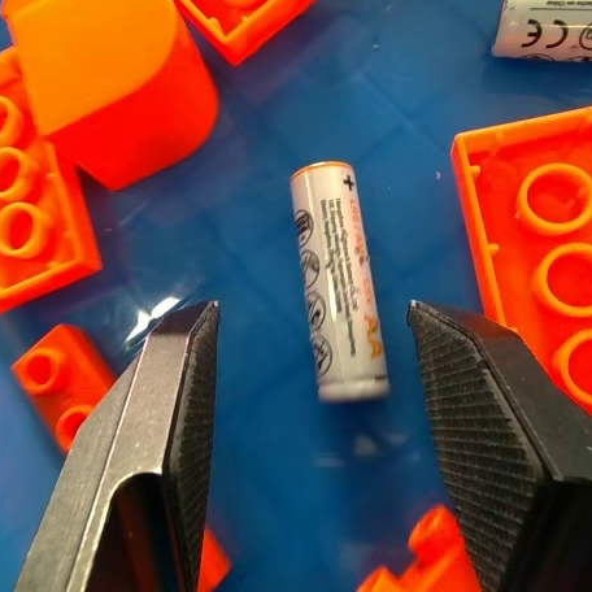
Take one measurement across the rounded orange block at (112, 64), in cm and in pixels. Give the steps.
Actual size ≈ 3.7 cm
Endpoints: (26, 93), (191, 38)
Apparent size = √((191 - 26)² + (93 - 38)²) = 174 px
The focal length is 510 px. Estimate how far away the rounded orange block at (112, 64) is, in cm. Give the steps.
Depth = focal length × actual size / apparent size = 510 × 3.7 / 174 = 10.8 cm
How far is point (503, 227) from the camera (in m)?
0.102
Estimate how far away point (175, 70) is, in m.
0.106
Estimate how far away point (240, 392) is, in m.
0.116
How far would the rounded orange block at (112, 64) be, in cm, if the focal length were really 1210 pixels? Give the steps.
Depth = focal length × actual size / apparent size = 1210 × 3.7 / 174 = 25.7 cm
